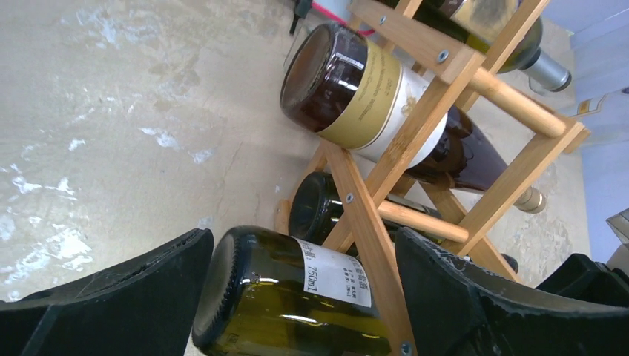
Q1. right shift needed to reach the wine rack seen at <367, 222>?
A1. Yes

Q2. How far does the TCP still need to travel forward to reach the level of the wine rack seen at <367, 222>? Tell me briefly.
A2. Approx. 2.9 centimetres.

